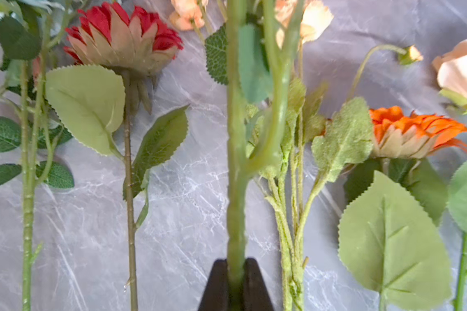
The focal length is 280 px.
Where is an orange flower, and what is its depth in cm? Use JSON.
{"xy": [408, 137], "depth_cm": 19.0}
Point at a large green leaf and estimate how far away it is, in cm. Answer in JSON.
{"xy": [391, 248], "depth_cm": 19.5}
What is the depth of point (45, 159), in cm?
24.1
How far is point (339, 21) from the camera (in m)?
0.293
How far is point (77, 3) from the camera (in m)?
0.248
